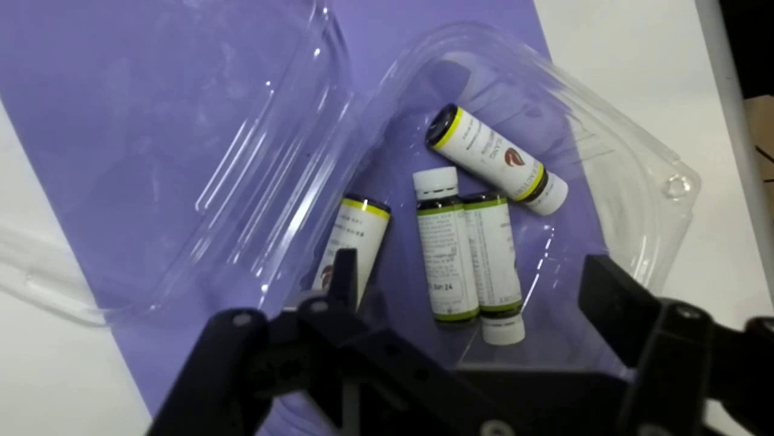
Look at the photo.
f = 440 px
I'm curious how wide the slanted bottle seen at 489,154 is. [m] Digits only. 0.023
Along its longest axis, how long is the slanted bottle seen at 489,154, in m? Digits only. 0.082
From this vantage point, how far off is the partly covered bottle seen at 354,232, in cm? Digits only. 20.3
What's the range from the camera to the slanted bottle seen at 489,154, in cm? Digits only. 21.7
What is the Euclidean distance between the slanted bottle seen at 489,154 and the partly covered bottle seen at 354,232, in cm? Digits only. 7.7
